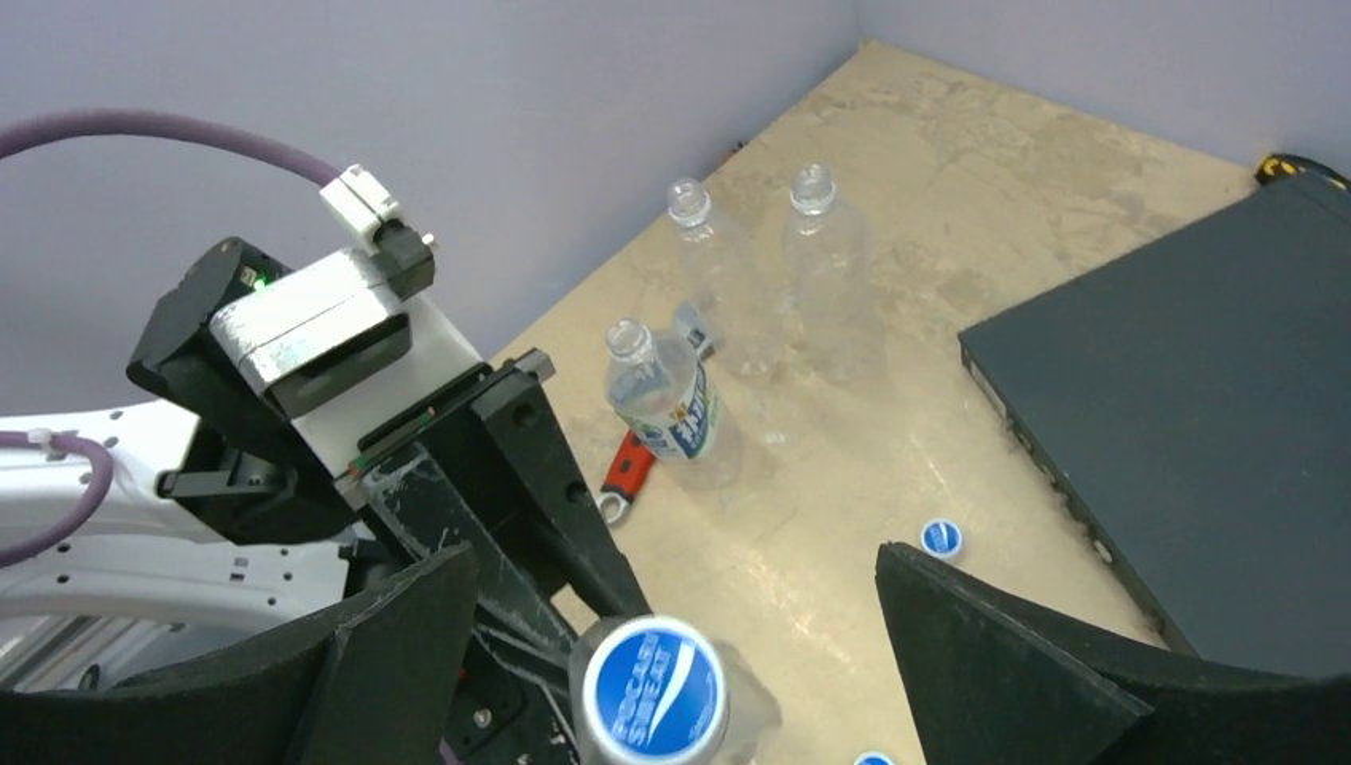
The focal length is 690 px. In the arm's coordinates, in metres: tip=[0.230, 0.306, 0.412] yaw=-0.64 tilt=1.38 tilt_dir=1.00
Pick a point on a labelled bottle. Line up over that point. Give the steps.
Labelled bottle: at (669, 400)
Spot straight below the gripper: below the image
Error right in the image ≈ -0.096 m
Error up in the image ≈ 0.231 m
Image right, in the arm's axes = (cos(yaw), sin(yaw)) = (cos(-0.64), sin(-0.64)) = (0.802, -0.597)
Image up, in the arm's axes = (-sin(yaw), cos(yaw)) = (0.597, 0.802)
Move = error right × image right + error up × image up = -0.096 × (0.802, -0.597) + 0.231 × (0.597, 0.802) = (0.061, 0.243) m
Goal = tip + move = (0.230, 0.306) + (0.061, 0.243) = (0.291, 0.549) m
Length of the move = √(0.061² + 0.243²) = 0.251 m
Already lined up (within 0.02 m)? 0.251 ≥ 0.02, so no
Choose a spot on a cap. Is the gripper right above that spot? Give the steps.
Cap: at (653, 694)
Spot straight below the gripper: below the image
Error right in the image ≈ -0.008 m
Error up in the image ≈ -0.025 m, after correcting for the viewing angle (in raw pixels, the point is above the landing spot)
Image right, in the arm's axes = (cos(yaw), sin(yaw)) = (cos(-0.64), sin(-0.64)) = (0.802, -0.597)
Image up, in the arm's axes = (-sin(yaw), cos(yaw)) = (0.597, 0.802)
Move = error right × image right + error up × image up = -0.008 × (0.802, -0.597) + (-0.025) × (0.597, 0.802) = (-0.021, -0.015) m
Goal = tip + move = (0.230, 0.306) + (-0.021, -0.015) = (0.209, 0.291) m
Length of the move = √((-0.021)² + (-0.015)²) = 0.026 m
Lined up (within 0.02 m)? 0.026 ≥ 0.02, so no
